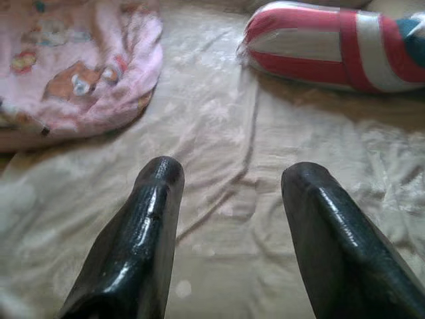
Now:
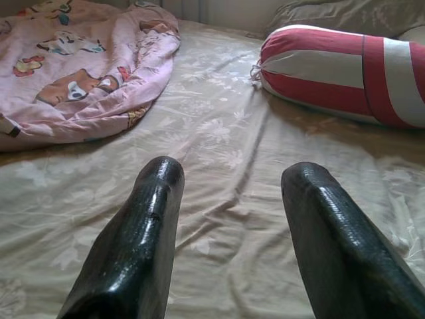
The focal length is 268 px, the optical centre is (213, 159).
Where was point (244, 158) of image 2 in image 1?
[245, 134]
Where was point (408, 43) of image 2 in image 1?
[377, 17]
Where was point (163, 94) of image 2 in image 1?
[160, 80]
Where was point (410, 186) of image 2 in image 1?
[383, 144]
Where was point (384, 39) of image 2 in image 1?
[357, 15]
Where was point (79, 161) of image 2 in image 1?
[104, 151]
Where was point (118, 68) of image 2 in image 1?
[114, 57]
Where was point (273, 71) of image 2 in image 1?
[261, 51]
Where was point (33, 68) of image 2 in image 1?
[29, 63]
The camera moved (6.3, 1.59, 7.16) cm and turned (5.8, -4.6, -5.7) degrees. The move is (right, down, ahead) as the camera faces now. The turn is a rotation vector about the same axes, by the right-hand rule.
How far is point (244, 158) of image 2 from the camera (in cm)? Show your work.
Match in image 1: (245, 134)
Lens distortion: small
With the camera's turn undone = (245, 134) rotated by (-5.8, 4.6, 5.7) degrees = (268, 165)
Parallax in x = 268 - 244 = 24 px
Pixels from centre = 268 - 213 = 55 px
Depth = (focal length * move right - pixels from centre * move ahead) / parallax = (268 * 6.3 - 55 * 7.16) / 24 = (1688.4 - 393.8) / 24 = 1294.6 / 24 = 53.9 cm
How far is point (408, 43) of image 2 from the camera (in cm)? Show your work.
Match in image 1: (377, 17)
Lens distortion: small
With the camera's turn undone = (377, 17) rotated by (-5.8, 4.6, 5.7) degrees = (412, 61)
Parallax in y = 61 - 43 = 18 px
Pixels from centre = 61 - 159 = -98 px
Depth = (focal length * move down - pixels from centre * move ahead) / parallax = (268 * 1.59 - (-98) * 7.16) / 18 = (426.12 - (-701.68)) / 18 = 1127.8 / 18 = 62.7 cm
